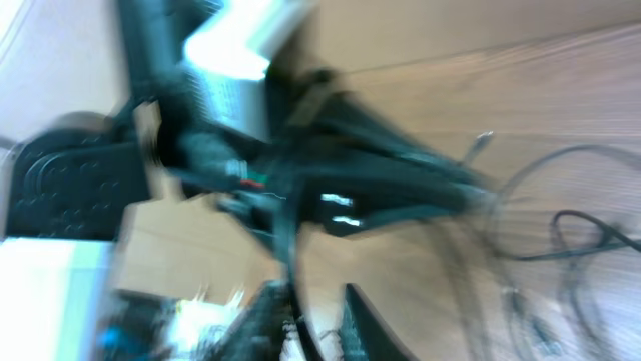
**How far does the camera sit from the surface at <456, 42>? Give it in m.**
Looks like 0.606 m.

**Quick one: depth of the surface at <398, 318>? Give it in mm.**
The surface at <398, 318> sits about 531 mm away.

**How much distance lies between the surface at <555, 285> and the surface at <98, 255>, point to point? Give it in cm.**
My estimate is 46.7 cm.

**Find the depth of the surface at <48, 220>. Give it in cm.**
Close to 17.4 cm.

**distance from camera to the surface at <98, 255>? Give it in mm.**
It's roughly 191 mm from the lens.

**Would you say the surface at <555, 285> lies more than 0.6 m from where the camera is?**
no

